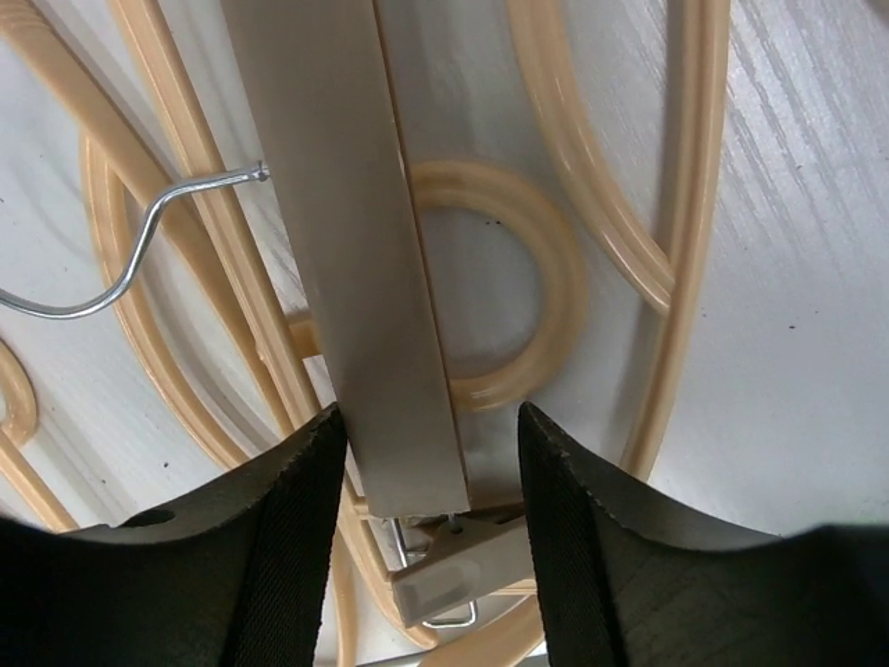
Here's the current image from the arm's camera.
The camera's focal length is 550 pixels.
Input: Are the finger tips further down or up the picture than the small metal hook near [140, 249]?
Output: Down.
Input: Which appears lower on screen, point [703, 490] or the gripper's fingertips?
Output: Point [703, 490].
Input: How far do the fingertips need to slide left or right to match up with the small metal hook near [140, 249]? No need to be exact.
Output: 78 mm to the left.
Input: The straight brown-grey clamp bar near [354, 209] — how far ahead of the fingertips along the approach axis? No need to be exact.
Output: 9 mm.
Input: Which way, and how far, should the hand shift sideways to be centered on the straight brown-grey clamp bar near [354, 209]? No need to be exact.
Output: 14 mm to the left.
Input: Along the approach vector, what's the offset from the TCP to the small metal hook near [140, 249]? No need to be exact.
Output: 32 mm.
